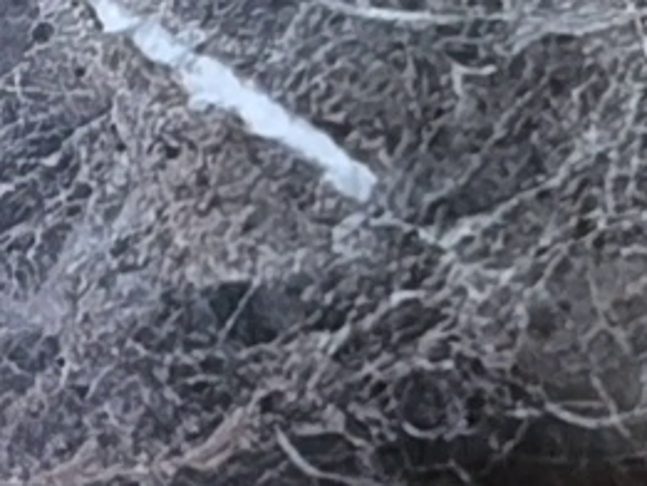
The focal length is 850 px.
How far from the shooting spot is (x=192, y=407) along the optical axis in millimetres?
111

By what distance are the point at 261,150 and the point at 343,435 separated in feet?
0.126

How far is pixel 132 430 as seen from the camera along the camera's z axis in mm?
112

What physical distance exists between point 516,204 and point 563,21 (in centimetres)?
2.6

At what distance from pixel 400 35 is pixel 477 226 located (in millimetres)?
28

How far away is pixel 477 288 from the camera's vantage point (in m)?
0.106

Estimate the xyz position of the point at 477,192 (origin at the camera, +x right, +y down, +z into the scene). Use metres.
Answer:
(0.020, -0.006, 0.108)

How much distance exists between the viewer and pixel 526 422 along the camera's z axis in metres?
0.104

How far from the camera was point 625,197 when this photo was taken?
0.104 metres

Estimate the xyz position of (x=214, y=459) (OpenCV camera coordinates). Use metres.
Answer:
(-0.015, 0.028, 0.110)

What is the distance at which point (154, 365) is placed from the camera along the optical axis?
112 millimetres

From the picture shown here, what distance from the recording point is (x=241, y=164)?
11.3 cm

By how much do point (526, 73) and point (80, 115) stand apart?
6.3 cm

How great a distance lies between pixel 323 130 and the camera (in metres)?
0.112

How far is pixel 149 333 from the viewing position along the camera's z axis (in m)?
0.113

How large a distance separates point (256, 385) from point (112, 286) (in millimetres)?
24

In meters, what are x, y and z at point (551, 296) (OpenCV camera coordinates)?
(0.028, 0.007, 0.105)

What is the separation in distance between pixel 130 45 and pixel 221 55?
0.014 m
